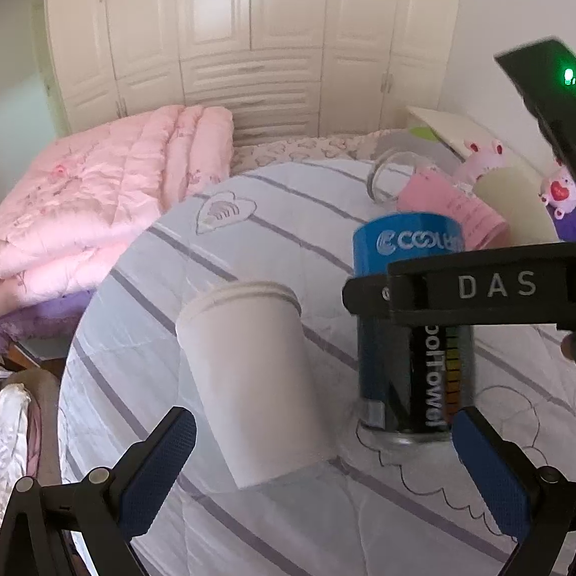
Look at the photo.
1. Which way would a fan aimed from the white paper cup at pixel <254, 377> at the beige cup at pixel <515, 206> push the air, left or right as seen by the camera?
right
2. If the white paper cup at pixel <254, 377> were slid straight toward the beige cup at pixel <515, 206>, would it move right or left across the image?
right
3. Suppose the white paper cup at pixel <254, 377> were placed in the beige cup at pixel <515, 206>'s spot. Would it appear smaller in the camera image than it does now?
yes
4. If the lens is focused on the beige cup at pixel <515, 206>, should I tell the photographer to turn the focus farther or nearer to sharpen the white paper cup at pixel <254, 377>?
nearer
